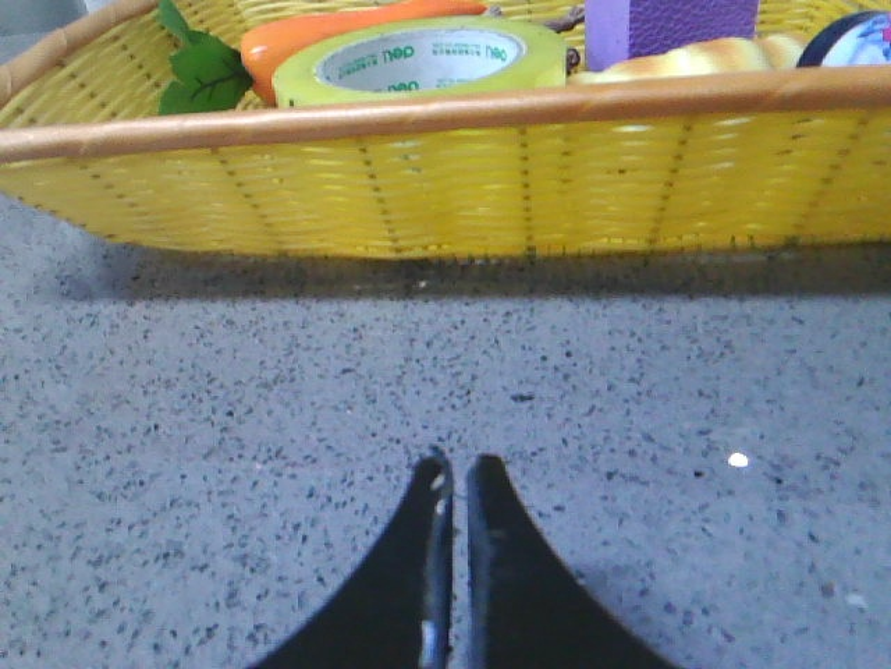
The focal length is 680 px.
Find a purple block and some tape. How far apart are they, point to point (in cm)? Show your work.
Purple block: pixel (623, 28), depth: about 30.7 cm
Tape: pixel (455, 55), depth: about 30.0 cm
Offset in the image plane: about 7.6 cm
Depth offset = 30.7 - 30.0 = 0.7 cm
Distance = sqrt(offset in the image plane^2 + depth offset^2) = sqrt(7.6^2 + 0.7^2) = 7.6 cm
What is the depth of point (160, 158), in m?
0.21
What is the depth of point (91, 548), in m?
0.17
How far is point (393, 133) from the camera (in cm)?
18.6
